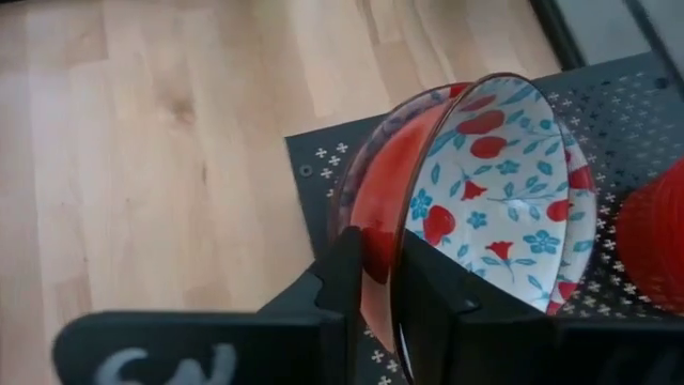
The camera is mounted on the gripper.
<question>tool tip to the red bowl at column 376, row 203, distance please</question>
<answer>15 mm</answer>
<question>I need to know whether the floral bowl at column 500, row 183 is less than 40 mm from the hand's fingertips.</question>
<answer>No</answer>
